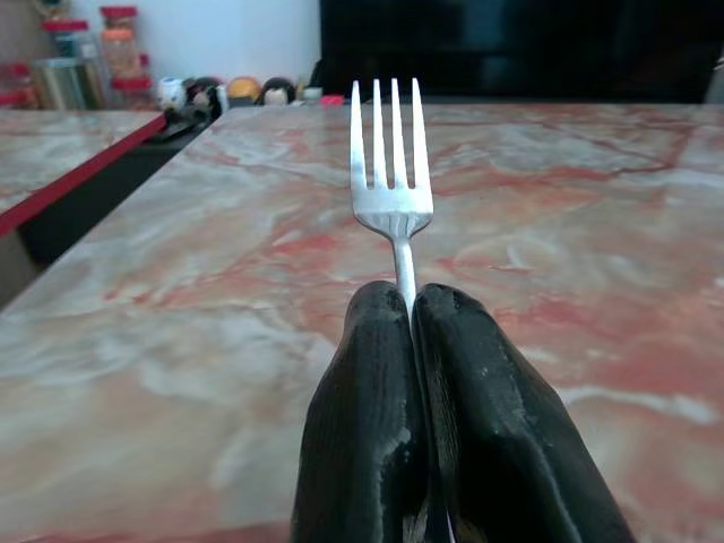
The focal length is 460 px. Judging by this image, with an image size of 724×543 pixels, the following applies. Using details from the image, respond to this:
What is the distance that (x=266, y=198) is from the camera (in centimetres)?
44.0

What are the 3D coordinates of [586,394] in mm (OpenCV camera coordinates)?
(108, 60, 221)

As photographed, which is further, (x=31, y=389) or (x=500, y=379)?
(x=31, y=389)

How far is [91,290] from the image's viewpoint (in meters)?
0.306

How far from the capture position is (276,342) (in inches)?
10.08

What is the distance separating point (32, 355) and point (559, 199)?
16.62 inches

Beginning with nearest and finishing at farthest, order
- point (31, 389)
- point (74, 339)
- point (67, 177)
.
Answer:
point (31, 389) < point (74, 339) < point (67, 177)

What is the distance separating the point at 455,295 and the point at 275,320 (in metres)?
0.199

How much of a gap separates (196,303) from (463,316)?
24.6 centimetres

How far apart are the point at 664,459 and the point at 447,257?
0.180 m

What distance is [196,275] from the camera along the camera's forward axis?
12.54 inches

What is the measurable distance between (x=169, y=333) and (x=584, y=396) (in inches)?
8.87

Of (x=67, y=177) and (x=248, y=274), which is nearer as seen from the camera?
(x=248, y=274)

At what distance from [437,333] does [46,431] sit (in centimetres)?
21.2

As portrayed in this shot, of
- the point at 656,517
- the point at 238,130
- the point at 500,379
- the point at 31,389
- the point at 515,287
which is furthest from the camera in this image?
the point at 238,130

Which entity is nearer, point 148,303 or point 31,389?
point 31,389

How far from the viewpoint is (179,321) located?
0.274m

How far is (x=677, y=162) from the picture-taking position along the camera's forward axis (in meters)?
0.526

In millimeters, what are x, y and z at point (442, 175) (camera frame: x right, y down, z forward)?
(84, -100, 484)

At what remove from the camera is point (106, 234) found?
37.8cm

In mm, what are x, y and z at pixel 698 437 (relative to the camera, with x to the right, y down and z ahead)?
(147, 73, 200)

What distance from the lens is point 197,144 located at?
61.4 centimetres

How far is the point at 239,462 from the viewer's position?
19.1 cm
